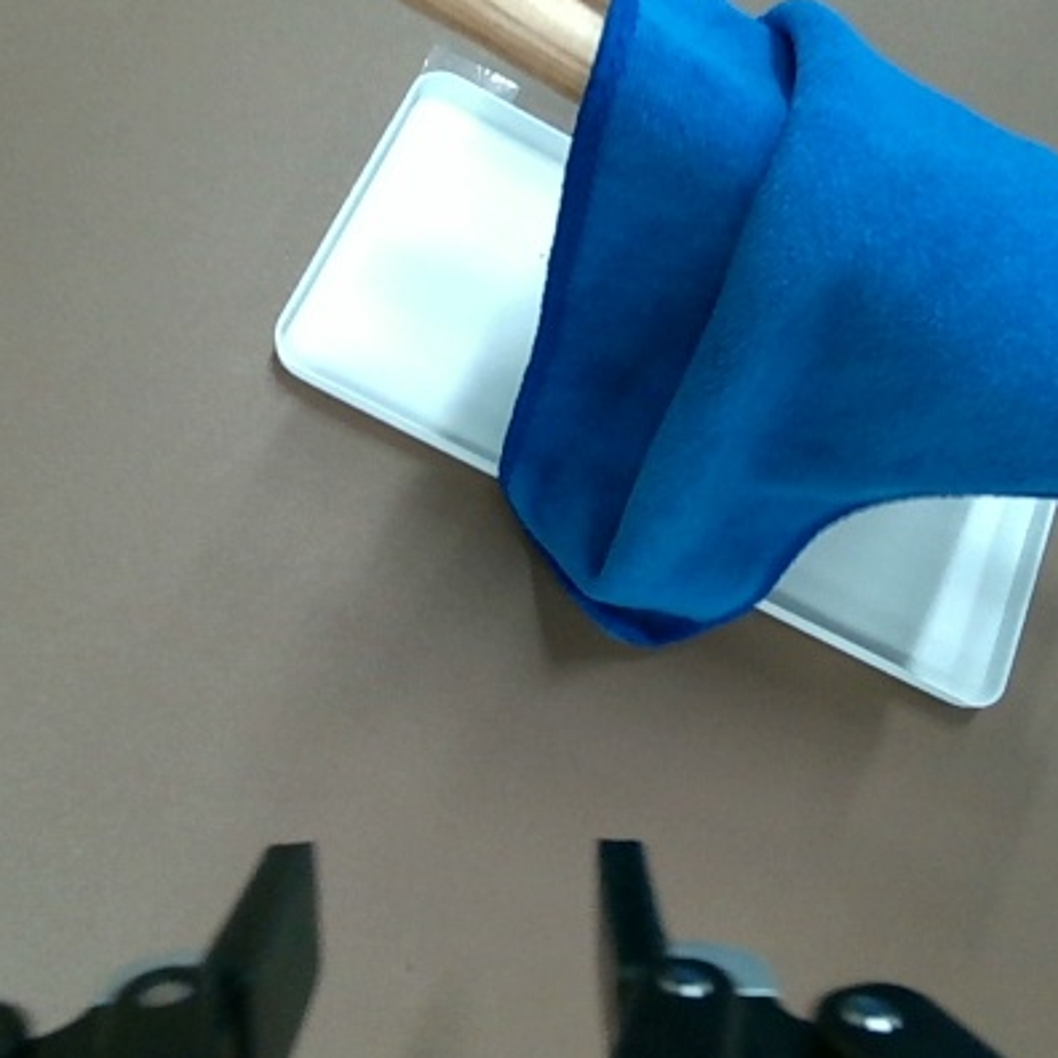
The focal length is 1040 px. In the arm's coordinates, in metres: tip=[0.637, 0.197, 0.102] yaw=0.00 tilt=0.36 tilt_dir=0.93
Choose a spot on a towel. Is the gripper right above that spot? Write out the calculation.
Towel: pixel (861, 359)
Where the gripper would land: (391, 828)
Gap right in the picture ≈ 0.072 m
Gap up in the picture ≈ 0.090 m
Picture right, in the arm's axes = (cos(yaw), sin(yaw)) = (cos(0.00), sin(0.00)) = (1.000, 0.000)
Picture up, in the arm's axes = (-sin(yaw), cos(yaw)) = (0.000, 1.000)
Move = gap right × picture right + gap up × picture up = 0.072 × (1.000, 0.000) + 0.090 × (0.000, 1.000) = (0.072, 0.090) m
Goal = tip + move = (0.637, 0.197) + (0.072, 0.090) = (0.709, 0.287) m
Length of the move = √(0.072² + 0.090²) = 0.115 m
Lined up (within 0.02 m)? 0.115 ≥ 0.02, so no
